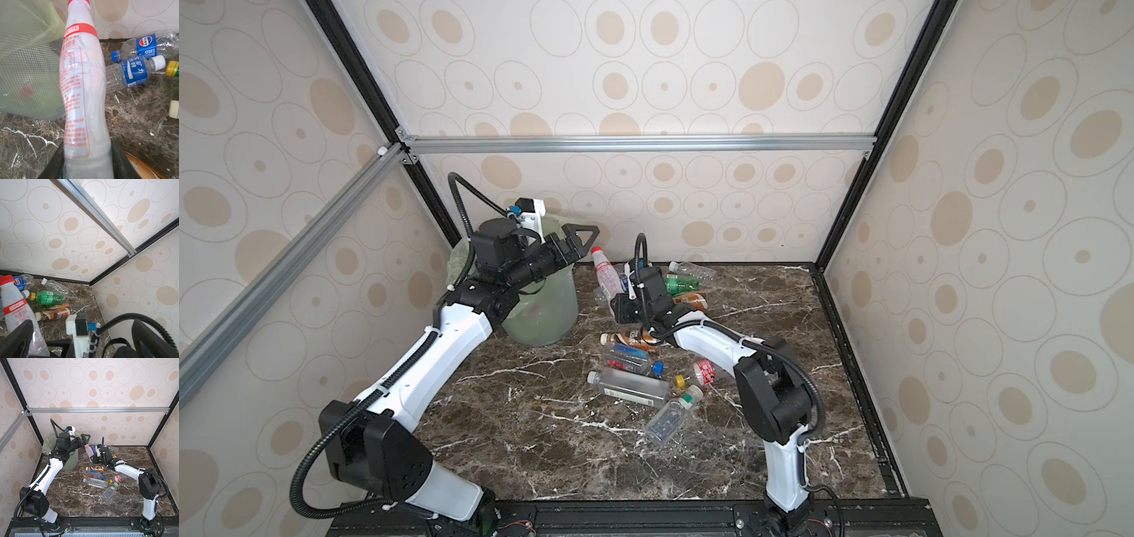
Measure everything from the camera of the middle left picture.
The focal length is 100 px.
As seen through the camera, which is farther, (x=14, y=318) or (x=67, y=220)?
(x=67, y=220)

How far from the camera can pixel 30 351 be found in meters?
0.20

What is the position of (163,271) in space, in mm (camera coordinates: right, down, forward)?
(460, 20, 668)

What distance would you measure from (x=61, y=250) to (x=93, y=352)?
1.338 feet

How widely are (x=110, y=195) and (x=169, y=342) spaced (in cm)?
40.1

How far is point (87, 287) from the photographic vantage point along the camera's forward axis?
0.83 m

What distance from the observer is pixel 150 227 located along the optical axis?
0.62m

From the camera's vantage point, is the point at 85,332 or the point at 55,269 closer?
the point at 85,332

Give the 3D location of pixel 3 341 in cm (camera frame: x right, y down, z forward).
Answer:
(-5.7, 4.6, 6.2)

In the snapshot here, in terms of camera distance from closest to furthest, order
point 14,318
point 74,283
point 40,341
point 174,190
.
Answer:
1. point 14,318
2. point 40,341
3. point 174,190
4. point 74,283

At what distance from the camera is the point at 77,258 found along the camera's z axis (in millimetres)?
596

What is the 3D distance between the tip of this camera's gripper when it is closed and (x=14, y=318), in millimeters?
181

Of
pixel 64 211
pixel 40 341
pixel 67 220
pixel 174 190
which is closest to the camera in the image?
pixel 40 341

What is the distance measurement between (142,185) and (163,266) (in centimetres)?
48.2

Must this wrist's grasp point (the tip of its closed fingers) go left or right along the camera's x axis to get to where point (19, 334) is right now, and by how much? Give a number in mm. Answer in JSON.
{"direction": "left", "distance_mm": 44}

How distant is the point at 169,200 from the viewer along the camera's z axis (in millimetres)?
500

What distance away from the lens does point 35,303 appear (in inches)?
17.35

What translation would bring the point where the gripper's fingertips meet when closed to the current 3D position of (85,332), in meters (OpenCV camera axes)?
(-0.001, 0.069, 0.105)

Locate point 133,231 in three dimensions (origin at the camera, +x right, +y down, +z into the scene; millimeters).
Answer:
(243, -193, 588)

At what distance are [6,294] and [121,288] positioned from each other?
0.74 m

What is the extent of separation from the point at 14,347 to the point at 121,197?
469mm

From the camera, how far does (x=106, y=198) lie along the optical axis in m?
0.36

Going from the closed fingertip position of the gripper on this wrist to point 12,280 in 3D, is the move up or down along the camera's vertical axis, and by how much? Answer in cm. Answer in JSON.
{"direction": "up", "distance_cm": 2.2}

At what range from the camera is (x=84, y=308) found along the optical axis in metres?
0.67

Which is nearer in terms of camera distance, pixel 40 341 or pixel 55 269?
pixel 40 341

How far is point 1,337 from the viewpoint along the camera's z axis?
0.30 meters

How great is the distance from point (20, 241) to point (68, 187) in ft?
0.84
